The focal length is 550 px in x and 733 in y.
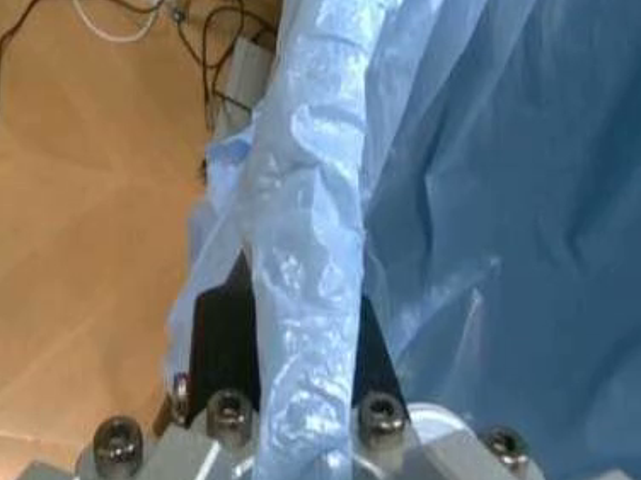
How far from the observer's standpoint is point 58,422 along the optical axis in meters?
0.811

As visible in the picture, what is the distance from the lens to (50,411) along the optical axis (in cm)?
81.2

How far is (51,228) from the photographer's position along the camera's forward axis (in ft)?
3.043

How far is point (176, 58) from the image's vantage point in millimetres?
1208

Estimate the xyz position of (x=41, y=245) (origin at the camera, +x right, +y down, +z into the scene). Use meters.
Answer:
(-0.487, 0.007, 0.908)

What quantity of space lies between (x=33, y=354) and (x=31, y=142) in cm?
32.2

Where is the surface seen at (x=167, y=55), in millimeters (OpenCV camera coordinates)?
(-337, -306, 1201)

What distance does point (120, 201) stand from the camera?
101.0 centimetres

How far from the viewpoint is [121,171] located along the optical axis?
1.038 metres

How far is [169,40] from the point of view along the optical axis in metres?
1.220

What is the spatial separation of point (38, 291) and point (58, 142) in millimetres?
242

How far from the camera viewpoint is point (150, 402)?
88.9 centimetres

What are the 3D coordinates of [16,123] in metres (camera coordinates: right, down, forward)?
(-0.571, -0.167, 0.973)

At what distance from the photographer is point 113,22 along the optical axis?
3.835 ft

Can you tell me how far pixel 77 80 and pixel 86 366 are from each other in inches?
18.21

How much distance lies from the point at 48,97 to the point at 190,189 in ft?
1.015

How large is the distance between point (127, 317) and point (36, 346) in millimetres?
156

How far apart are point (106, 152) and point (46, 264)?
0.220m
